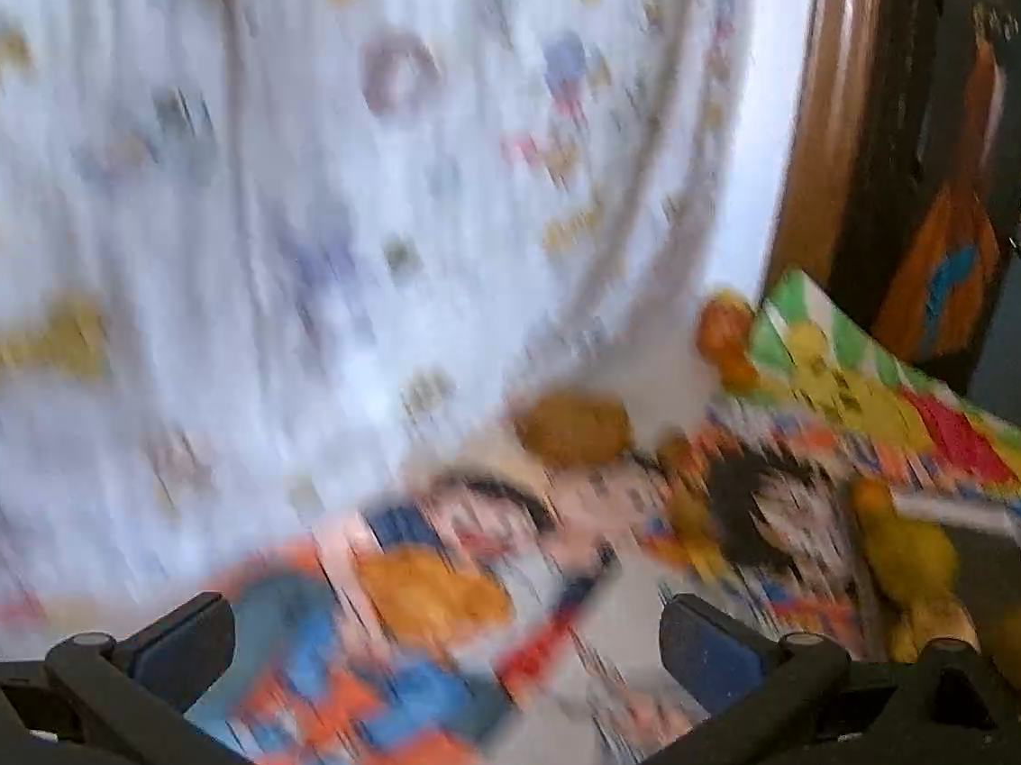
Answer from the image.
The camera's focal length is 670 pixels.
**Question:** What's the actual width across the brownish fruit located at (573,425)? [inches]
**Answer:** 2.2 in

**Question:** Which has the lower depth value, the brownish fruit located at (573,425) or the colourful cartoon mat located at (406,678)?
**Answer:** The colourful cartoon mat

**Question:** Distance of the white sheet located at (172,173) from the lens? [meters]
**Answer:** 0.185 m

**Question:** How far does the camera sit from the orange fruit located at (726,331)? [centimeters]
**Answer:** 62.9 cm

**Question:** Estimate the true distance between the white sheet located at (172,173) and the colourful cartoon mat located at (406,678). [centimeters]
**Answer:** 22.6 cm

